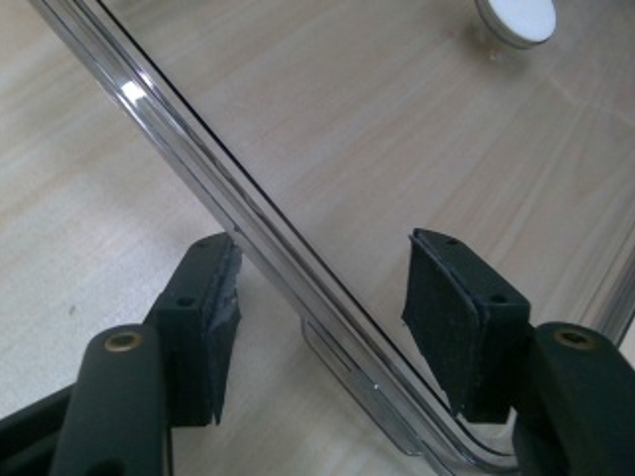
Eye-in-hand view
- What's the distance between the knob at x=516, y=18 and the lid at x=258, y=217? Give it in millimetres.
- 141 mm
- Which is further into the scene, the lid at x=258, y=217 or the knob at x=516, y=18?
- the knob
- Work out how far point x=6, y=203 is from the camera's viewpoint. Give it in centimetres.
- 10.7 cm
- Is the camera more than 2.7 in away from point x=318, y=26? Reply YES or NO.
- YES
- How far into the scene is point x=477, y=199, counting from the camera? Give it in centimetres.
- 15.8 cm
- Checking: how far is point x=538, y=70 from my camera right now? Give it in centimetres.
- 19.6 cm
